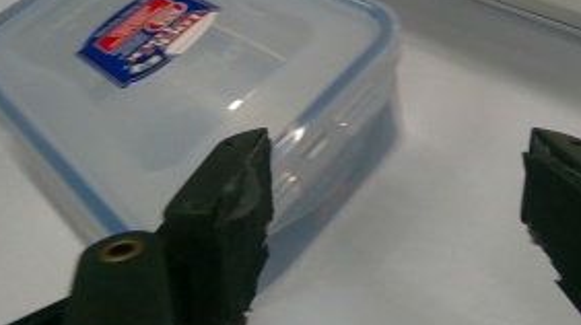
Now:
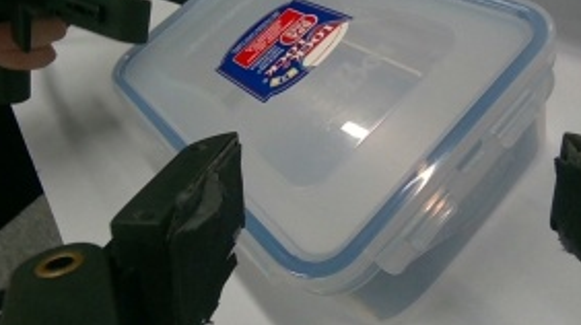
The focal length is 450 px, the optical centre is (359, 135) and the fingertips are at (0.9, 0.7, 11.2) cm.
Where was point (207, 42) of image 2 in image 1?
[68, 24]
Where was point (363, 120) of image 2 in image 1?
[218, 109]
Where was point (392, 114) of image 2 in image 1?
[247, 103]
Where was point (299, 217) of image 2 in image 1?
[150, 202]
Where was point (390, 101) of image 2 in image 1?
[246, 91]
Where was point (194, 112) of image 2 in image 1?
[48, 96]
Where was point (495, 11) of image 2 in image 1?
[351, 9]
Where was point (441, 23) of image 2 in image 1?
[302, 19]
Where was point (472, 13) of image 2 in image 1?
[331, 10]
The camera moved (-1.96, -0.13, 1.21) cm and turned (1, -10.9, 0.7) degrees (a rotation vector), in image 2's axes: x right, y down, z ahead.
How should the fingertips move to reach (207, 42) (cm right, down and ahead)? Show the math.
Same point in image 1: (68, 24)
Lens distortion: small
Corrected for the turn = (68, 24) rotated by (-1, 10.9, -0.7) degrees = (177, 45)
Parallax in x = 177 - 207 = -30 px
Pixels from centre = 177 - 359 = -182 px
Depth = (focal length * move right - pixels from centre * move ahead) / parallax = (450 * (-1.96) - (-182) * 1.21) / (-30) = (-882 - (-220.22)) / (-30) = -661.78 / (-30) = 22.1 cm
Right of the camera = (x - centre x) * depth / focal length = (207 - 359) * 22.1 / 450 = -7.5 cm
Down from the camera = (y - centre y) * depth / focal length = (42 - 135) * 22.1 / 450 = -4.6 cm
Offset = (right, down, depth) - fingertips = (-7.5, -4.6, 22.1) - (0.9, 0.7, 11.2) = (-8.4, -5.3, 10.9) cm
Is that point where the fingertips would close? no
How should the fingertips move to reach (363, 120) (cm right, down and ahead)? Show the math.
Same point in image 1: (218, 109)
Lens distortion: small
Corrected for the turn = (218, 109) rotated by (-1, 10.9, -0.7) degrees = (308, 119)
Parallax in x = 308 - 363 = -55 px
Pixels from centre = 308 - 359 = -51 px
Depth = (focal length * move right - pixels from centre * move ahead) / parallax = (450 * (-1.96) - (-51) * 1.21) / (-55) = (-882 - (-61.71)) / (-55) = -820.29 / (-55) = 14.9 cm
Right of the camera = (x - centre x) * depth / focal length = (363 - 359) * 14.9 / 450 = 0.1 cm
Down from the camera = (y - centre y) * depth / focal length = (120 - 135) * 14.9 / 450 = -0.5 cm
Offset = (right, down, depth) - fingertips = (0.1, -0.5, 14.9) - (0.9, 0.7, 11.2) = (-0.8, -1.2, 3.7) cm
Is that point where the fingertips would close? no
